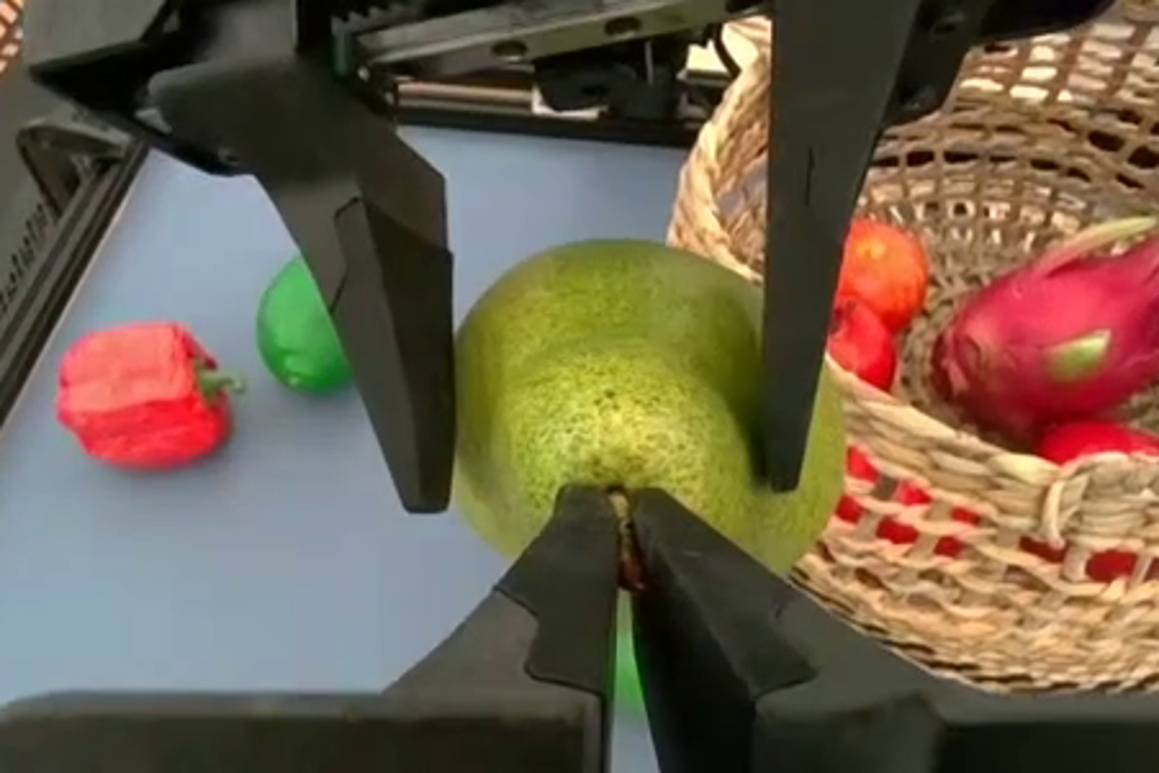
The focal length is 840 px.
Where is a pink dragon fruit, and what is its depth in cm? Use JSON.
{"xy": [1057, 330], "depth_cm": 39.7}
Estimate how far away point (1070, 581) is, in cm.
28.0
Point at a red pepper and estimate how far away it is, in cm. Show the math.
Position in the image: (142, 396)
Opposite edges: (142, 322), (142, 466)
Apparent span = 466 - 322 = 144 px
Actual span ~ 7.6 cm
Distance from the camera = focal length * actual span / apparent span = 840 * 7.6 / 144 = 44.3 cm
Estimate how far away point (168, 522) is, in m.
0.445
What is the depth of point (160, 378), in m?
0.423
